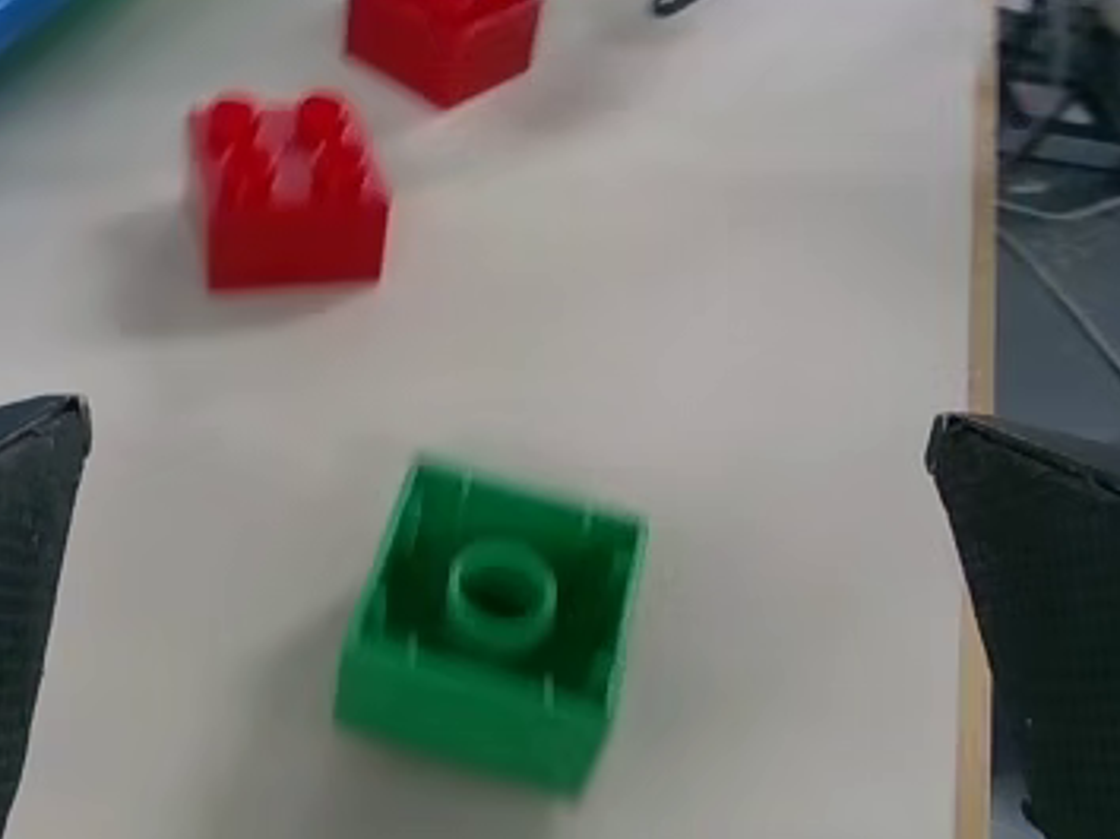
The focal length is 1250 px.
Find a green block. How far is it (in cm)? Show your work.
Position in the image: (482, 656)
Opposite edges: (454, 765), (533, 491)
Apparent size = √((533 − 454)² + (765 − 491)²) = 285 px
True size ≈ 3.6 cm
Depth = focal length × true size ÷ apparent size = 1250 × 3.6 ÷ 285 = 15.8 cm
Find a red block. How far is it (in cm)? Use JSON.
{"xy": [441, 33], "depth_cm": 26.3}
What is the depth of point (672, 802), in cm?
15.4
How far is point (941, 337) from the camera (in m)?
0.225
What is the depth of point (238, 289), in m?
0.220
